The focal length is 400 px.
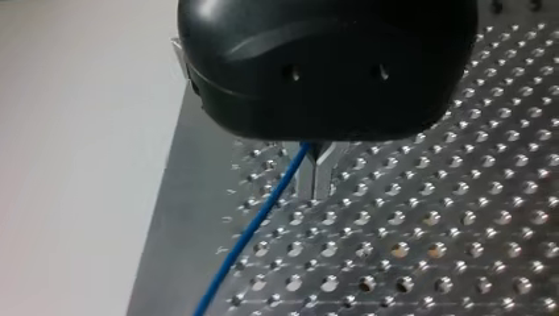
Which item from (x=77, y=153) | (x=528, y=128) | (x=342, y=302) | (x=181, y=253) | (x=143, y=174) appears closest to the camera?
(x=342, y=302)

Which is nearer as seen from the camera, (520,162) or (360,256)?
(360,256)

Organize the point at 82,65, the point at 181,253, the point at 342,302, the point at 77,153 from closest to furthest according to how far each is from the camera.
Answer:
the point at 342,302, the point at 181,253, the point at 77,153, the point at 82,65

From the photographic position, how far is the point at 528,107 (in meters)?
0.277

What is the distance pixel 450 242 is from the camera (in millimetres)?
228

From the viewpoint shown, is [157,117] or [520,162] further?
[157,117]

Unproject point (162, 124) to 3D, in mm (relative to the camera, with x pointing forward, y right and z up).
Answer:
(333, -101, 38)

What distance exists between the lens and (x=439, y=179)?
0.251m

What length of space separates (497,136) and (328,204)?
0.123 meters

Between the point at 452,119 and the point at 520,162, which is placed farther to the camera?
the point at 452,119

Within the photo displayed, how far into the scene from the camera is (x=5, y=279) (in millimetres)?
270

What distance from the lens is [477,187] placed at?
246mm

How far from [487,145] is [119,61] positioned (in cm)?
33.6

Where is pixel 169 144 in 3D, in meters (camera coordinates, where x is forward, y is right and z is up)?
(0.325, -0.093, 0.021)

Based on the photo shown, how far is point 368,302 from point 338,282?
0.062 feet

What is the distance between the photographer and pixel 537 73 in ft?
0.963

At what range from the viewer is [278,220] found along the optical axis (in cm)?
24.7

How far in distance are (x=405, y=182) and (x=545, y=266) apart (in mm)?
86

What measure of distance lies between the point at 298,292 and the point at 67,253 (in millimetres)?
166

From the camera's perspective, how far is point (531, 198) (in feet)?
0.784

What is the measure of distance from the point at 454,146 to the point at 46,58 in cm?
39.6

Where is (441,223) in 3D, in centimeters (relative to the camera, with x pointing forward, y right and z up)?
(23.5, 9.2, -3.1)

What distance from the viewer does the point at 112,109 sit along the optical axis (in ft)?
1.157
